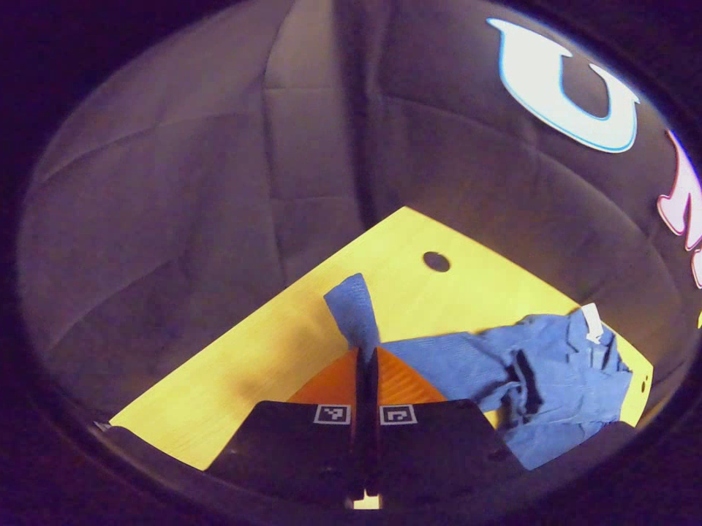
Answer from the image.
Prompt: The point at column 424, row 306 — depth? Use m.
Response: Around 0.304 m.

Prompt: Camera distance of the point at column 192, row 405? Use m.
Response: Around 0.161 m.

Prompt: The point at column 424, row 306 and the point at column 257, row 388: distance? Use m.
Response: Around 0.240 m.

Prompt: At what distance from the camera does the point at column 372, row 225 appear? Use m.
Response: Around 0.616 m.

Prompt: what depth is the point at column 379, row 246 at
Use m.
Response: Around 0.393 m.

